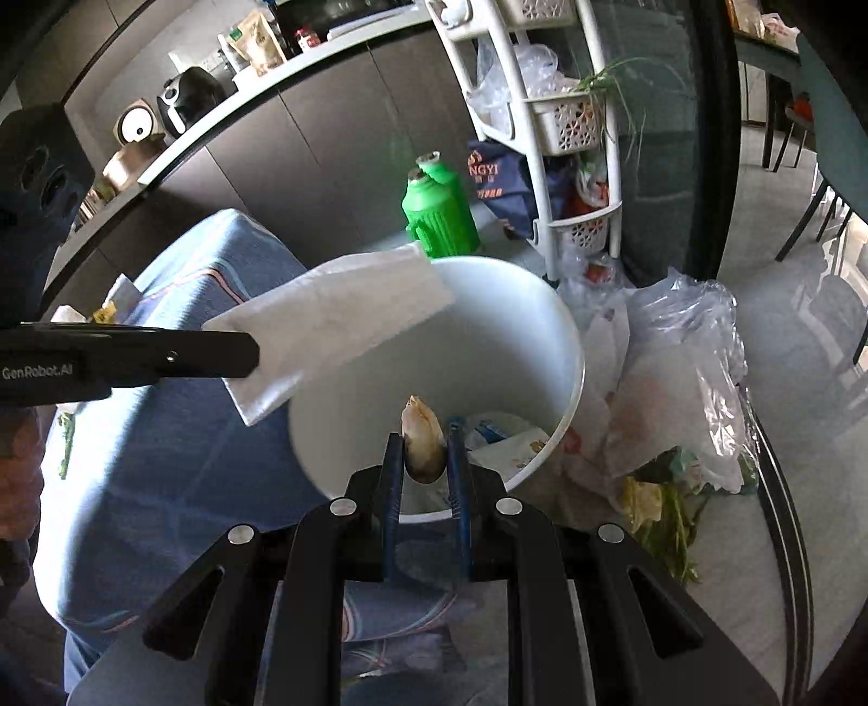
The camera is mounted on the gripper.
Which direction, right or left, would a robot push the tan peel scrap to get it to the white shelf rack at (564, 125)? right
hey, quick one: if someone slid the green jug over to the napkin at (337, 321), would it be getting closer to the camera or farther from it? closer
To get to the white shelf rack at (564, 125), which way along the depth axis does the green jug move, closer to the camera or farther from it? closer
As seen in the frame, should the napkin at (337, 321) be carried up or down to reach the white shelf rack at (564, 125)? up
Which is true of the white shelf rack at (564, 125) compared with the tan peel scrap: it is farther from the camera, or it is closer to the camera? farther
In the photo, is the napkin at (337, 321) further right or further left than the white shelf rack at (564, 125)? left
